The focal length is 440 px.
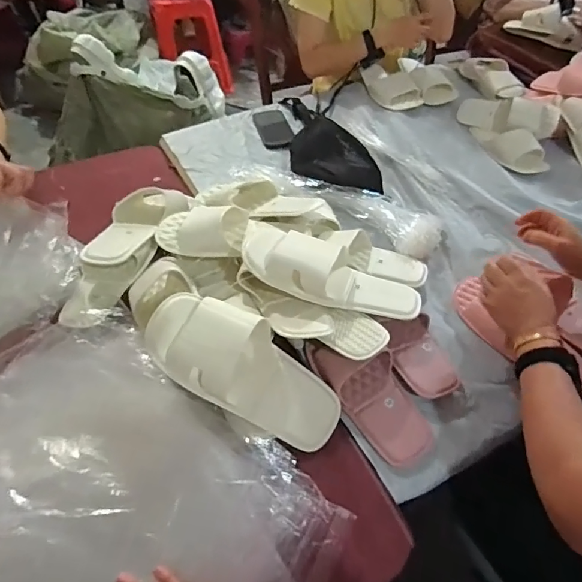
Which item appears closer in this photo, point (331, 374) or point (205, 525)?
point (205, 525)

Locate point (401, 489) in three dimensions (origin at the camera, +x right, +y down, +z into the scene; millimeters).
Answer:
(138, 245, 545)

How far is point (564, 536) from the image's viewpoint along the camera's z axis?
0.40 meters

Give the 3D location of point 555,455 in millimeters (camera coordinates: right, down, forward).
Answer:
(261, 162, 418)

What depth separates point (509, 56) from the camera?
115.8 cm

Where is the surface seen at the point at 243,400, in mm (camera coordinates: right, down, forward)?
(-56, 136, 563)

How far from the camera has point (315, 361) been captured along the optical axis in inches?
25.30

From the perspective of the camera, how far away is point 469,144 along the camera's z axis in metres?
1.00

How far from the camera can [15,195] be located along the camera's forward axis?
807 millimetres

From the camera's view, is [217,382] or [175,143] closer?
[217,382]

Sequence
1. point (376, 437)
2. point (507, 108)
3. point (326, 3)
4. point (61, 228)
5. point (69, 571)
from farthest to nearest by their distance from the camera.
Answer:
point (326, 3)
point (507, 108)
point (61, 228)
point (376, 437)
point (69, 571)

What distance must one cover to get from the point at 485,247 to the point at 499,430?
1.077 ft

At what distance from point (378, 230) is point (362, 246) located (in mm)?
62

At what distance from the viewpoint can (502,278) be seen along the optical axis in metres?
0.58

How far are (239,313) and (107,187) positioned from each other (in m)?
0.54

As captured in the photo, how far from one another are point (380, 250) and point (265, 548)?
473 millimetres

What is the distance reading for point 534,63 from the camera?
1.10 meters

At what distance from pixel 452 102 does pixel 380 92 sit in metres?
0.19

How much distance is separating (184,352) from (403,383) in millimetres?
297

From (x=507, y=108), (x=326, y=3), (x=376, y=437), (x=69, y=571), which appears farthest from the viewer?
(x=326, y=3)

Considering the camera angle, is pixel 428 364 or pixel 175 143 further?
pixel 175 143

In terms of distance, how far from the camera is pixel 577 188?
847mm

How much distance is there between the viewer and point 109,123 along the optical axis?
135.8cm
